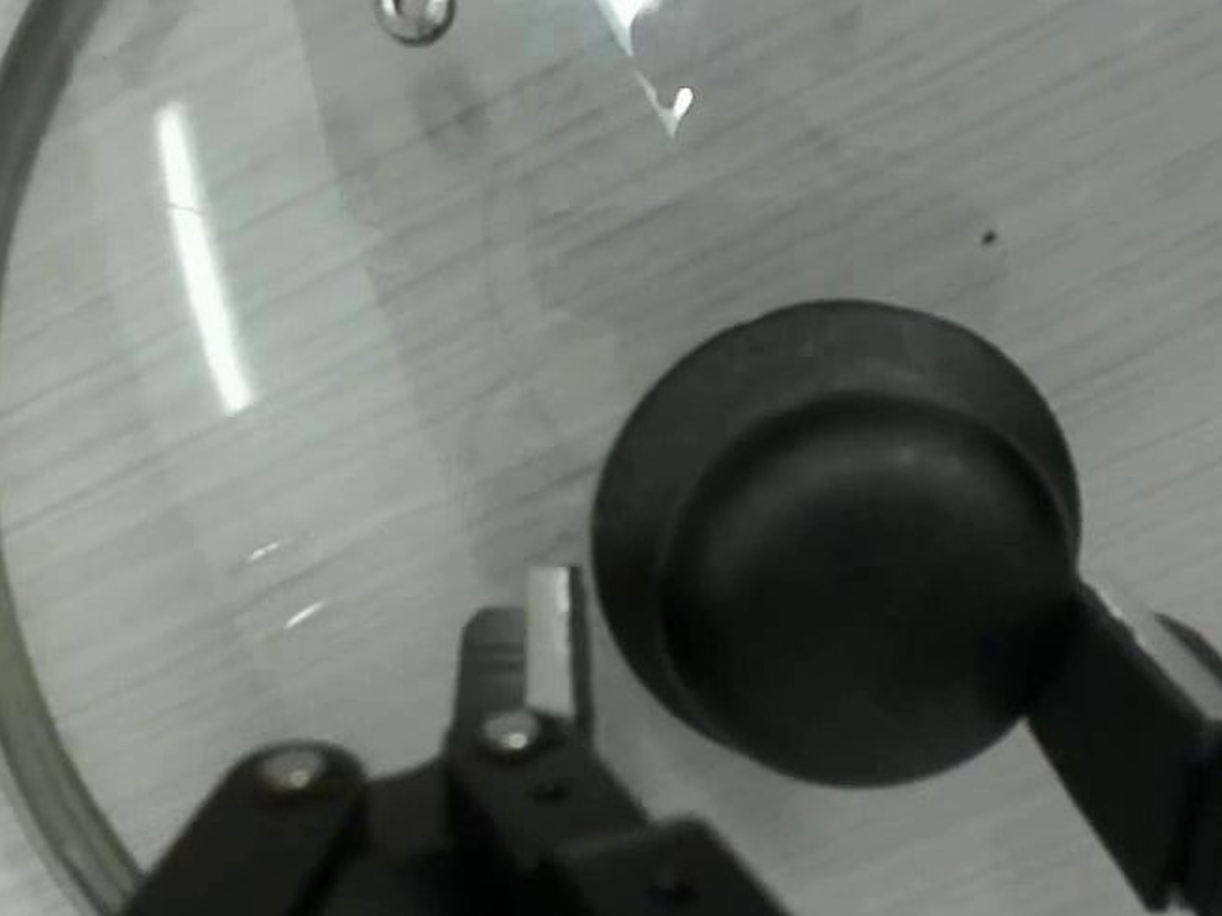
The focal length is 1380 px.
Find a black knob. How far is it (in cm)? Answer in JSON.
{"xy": [841, 485], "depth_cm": 14.6}
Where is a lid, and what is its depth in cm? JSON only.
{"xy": [483, 100], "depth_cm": 19.4}
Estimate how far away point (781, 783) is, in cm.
22.0
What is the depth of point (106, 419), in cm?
20.9
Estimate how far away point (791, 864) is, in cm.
22.3
